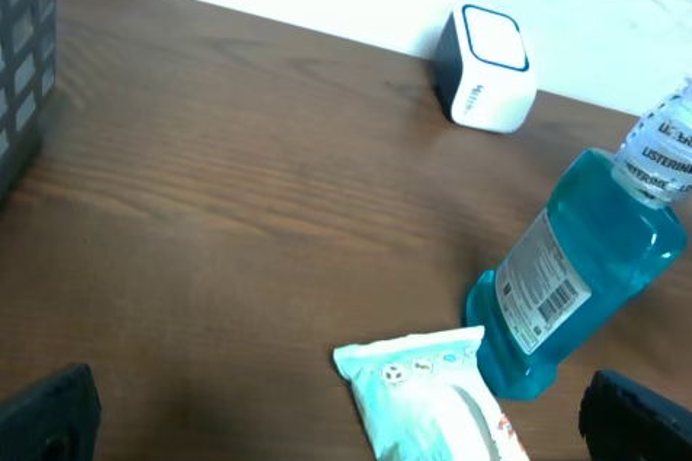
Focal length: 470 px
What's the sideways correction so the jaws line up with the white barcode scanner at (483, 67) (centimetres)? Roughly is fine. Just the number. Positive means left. -13
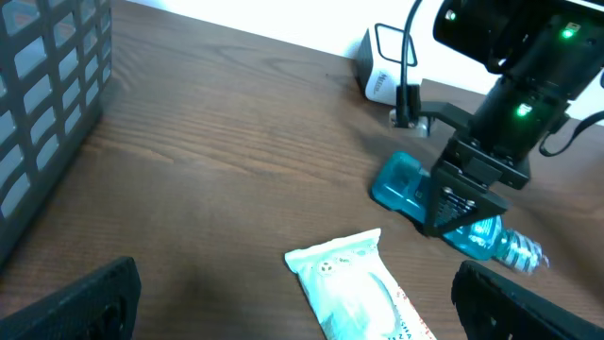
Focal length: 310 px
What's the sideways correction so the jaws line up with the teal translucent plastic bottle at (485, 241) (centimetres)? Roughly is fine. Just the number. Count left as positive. -18
